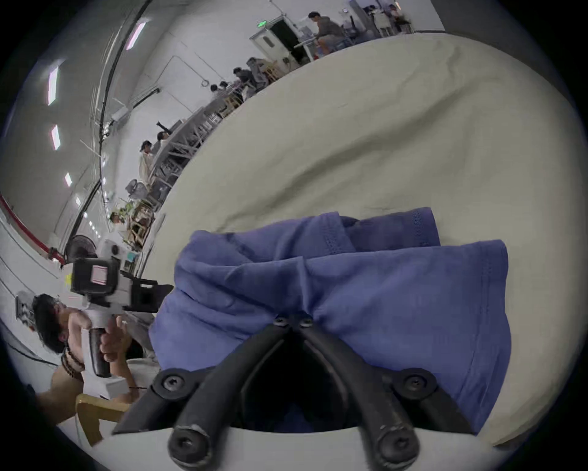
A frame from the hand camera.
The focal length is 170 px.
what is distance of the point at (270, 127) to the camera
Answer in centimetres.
33.1 centimetres, roughly.
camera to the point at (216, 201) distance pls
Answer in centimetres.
I'd estimate 29.9 centimetres.
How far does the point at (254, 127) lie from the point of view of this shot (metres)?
Somewhere near 0.415 metres.
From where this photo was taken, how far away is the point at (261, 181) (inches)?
9.0 inches from the camera.
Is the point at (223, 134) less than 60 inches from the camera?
Yep
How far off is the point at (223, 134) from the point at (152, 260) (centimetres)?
~62.6 centimetres
